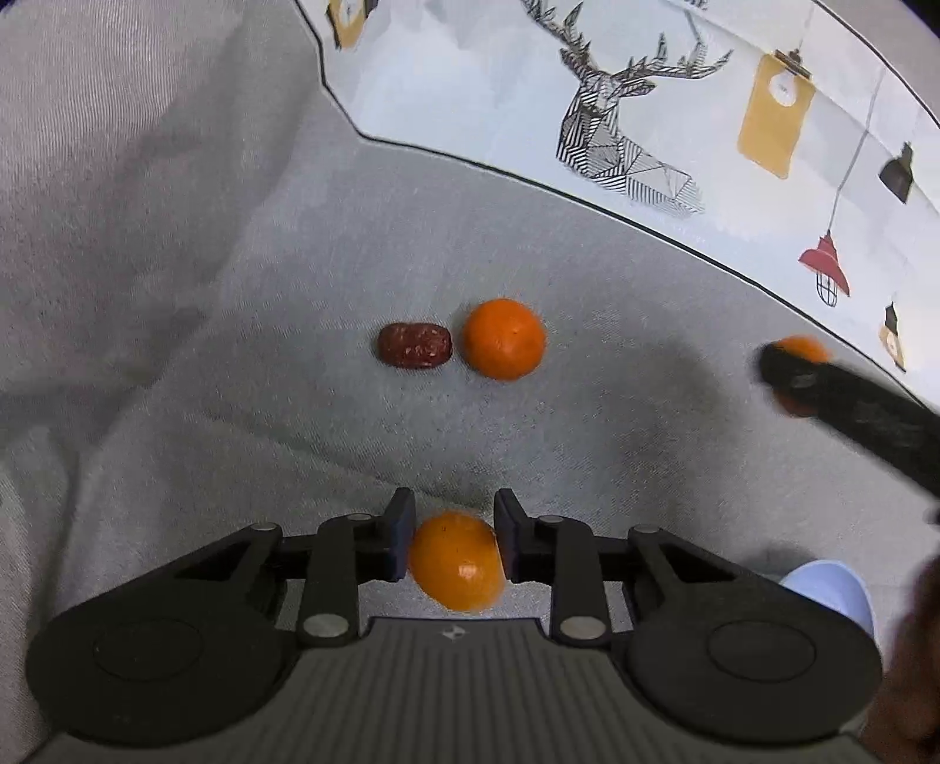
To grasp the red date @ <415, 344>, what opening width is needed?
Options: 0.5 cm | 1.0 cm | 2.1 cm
2.1 cm
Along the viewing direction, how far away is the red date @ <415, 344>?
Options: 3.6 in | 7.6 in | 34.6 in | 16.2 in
7.6 in
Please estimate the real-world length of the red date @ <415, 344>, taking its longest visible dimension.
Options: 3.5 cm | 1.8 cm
3.5 cm
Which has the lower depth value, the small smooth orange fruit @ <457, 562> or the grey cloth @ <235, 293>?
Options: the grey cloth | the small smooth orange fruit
the small smooth orange fruit
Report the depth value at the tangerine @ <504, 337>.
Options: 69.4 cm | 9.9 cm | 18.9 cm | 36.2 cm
18.9 cm
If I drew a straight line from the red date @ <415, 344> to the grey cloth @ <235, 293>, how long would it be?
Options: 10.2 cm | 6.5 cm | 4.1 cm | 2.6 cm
10.2 cm
